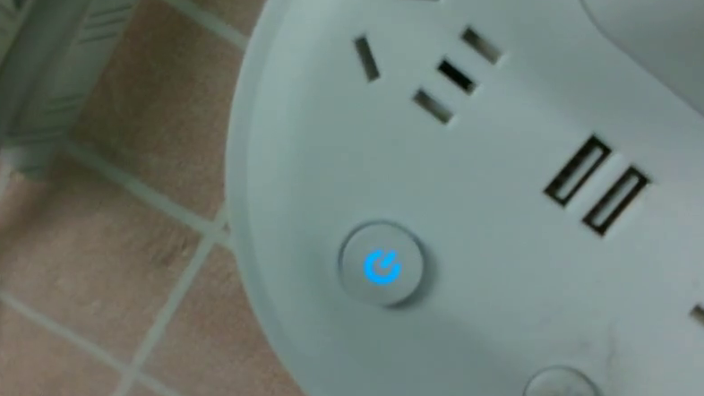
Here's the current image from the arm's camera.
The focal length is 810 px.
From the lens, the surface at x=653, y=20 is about 12.2 centimetres away.
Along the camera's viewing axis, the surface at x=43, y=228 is 18.6 centimetres out.
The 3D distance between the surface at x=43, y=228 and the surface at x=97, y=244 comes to 1.3 centimetres.
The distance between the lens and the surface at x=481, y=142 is 15.4 centimetres.
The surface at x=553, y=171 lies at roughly 15.4 centimetres from the camera.
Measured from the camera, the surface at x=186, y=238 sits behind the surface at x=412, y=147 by 3.2 centimetres.
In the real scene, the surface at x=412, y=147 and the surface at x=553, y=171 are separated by 2.6 centimetres, point to point.
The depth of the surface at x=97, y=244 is 18.6 centimetres.
